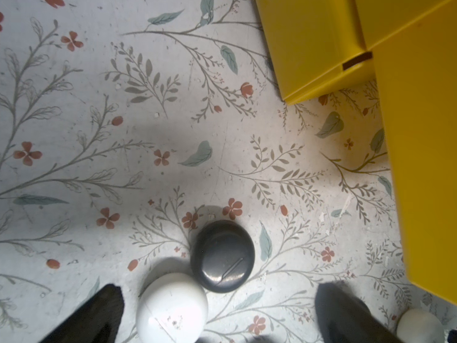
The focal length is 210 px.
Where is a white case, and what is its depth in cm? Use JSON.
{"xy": [170, 313], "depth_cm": 13.5}
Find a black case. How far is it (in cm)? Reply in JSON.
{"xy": [222, 255], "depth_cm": 14.5}
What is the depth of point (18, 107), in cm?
13.0
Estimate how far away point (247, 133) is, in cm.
17.2
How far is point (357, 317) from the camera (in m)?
0.071
